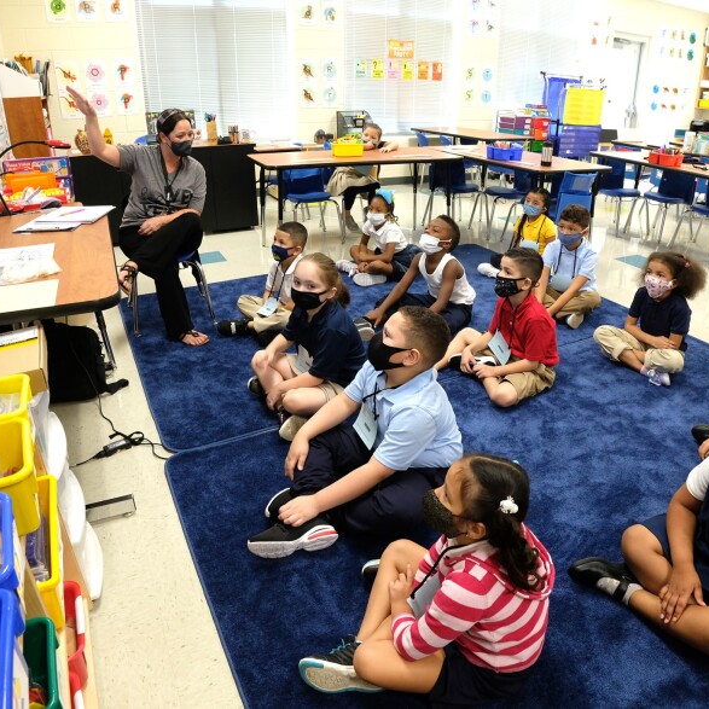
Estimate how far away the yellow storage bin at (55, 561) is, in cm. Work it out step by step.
Edge pixels: (51, 475), (57, 629)
Actual span ≈ 33.2 cm
Span in pixels = √((57 − 51)² + (629 − 475)²) = 154 px
Focal length ≈ 610 px
Depth = focal length × actual span / span in pixels = 610 × 33.2 / 154 = 131.5 cm
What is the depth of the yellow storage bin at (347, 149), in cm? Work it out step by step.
Edge pixels: (331, 149), (364, 149)
Actual span ≈ 29.4 cm
Span in pixels = 364 − 331 = 33 px
Depth = focal length × actual span / span in pixels = 610 × 29.4 / 33 = 543.5 cm
